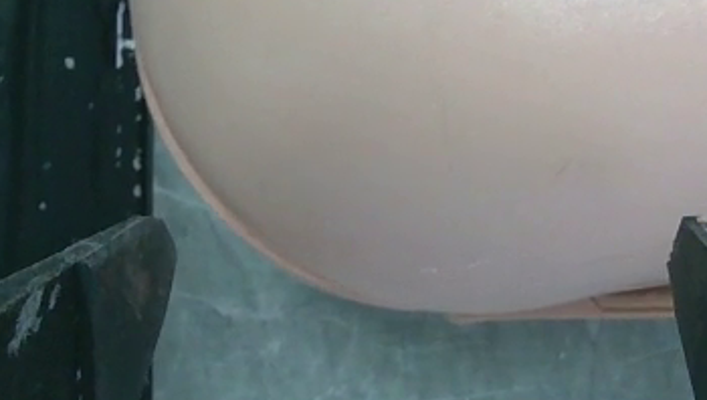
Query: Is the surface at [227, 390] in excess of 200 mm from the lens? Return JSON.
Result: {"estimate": true}
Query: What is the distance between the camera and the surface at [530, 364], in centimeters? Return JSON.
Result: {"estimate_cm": 38.5}
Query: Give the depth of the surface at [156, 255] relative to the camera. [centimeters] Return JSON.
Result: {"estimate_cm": 15.9}
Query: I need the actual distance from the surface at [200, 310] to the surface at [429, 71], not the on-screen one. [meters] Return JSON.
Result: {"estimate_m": 0.244}
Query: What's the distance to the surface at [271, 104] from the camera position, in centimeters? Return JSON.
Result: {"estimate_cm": 16.6}
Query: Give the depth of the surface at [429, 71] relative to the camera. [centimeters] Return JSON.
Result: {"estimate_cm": 15.2}
